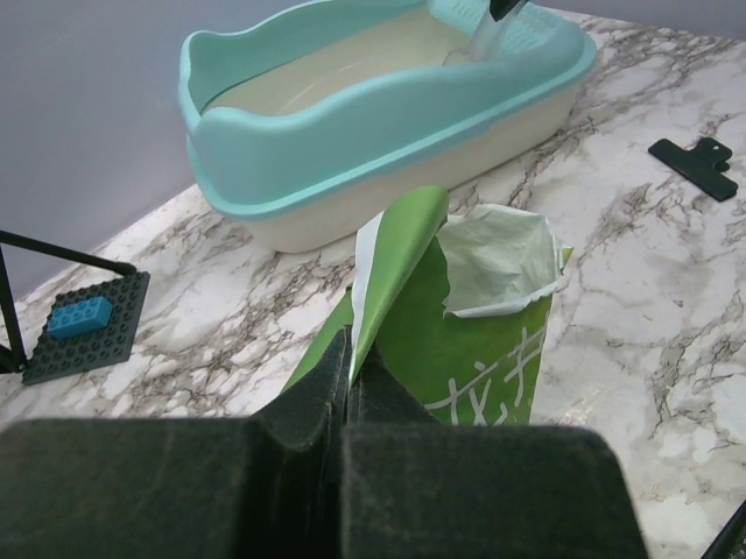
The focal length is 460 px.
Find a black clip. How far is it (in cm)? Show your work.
Location: (701, 165)
Edges: (687, 178), (714, 140)
Size in the image = √((714 − 687)² + (178 − 140)²) = 47 px
Real size ≈ 4.9 cm
Depth = focal length × real size / size in the image = 460 × 4.9 / 47 = 48.0 cm
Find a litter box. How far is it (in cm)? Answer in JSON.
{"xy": [328, 110], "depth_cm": 42.7}
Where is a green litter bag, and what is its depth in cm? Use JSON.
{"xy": [441, 334], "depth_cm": 19.0}
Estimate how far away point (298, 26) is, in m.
0.632
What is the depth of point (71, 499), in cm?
3.1
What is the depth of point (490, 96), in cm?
48.0
